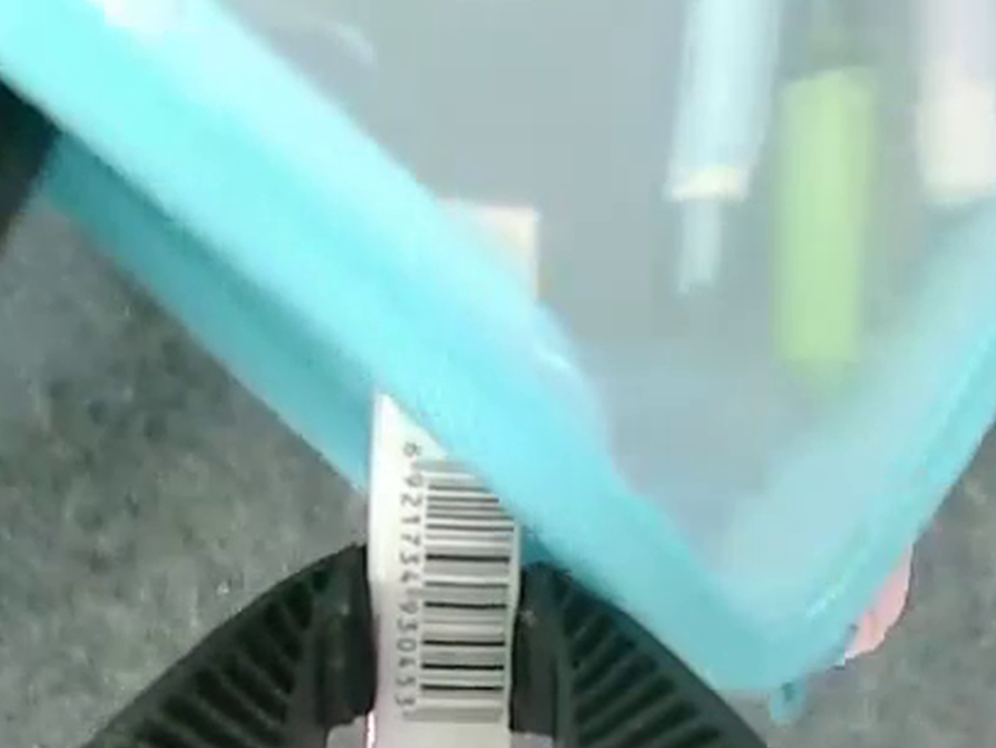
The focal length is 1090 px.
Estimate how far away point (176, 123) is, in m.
0.12
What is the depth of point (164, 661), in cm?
24.9
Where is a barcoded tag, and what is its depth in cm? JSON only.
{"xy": [441, 673], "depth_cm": 12.7}
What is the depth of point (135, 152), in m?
0.12
